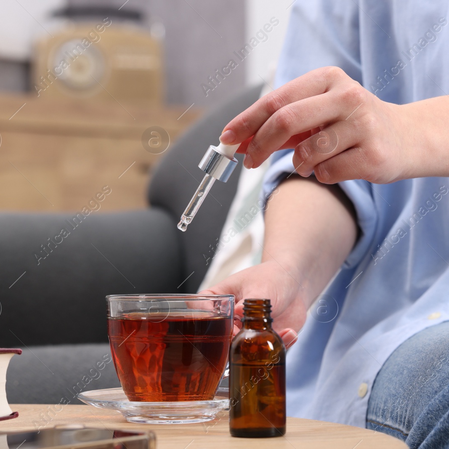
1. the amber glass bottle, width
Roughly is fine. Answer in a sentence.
A gripper closing on the amber glass bottle needs an opening of about 0.04 m.
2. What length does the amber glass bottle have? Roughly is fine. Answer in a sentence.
The estimate for the length of the amber glass bottle is 0.10 m.
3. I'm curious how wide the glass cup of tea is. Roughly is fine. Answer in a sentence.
In reality, the glass cup of tea is 0.09 m wide.
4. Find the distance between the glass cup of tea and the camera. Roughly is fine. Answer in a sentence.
From the viewpoint of this photo, the glass cup of tea is 0.71 m away.
